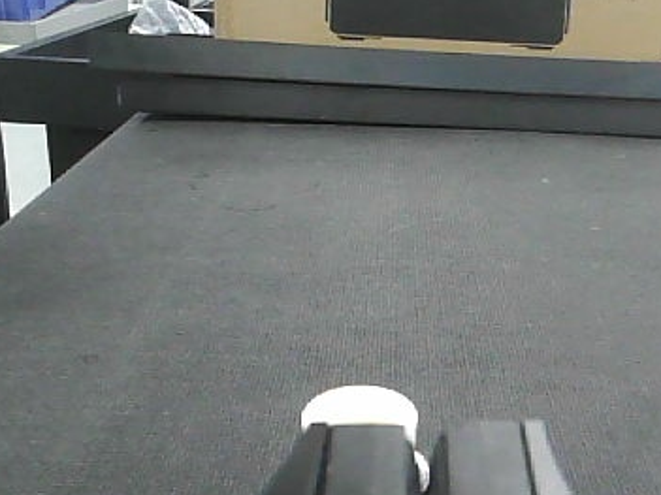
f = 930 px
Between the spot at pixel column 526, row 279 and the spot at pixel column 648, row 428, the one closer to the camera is the spot at pixel column 648, row 428.
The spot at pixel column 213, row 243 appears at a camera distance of 0.630 metres.
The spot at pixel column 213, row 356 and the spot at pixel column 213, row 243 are 0.162 metres apart.
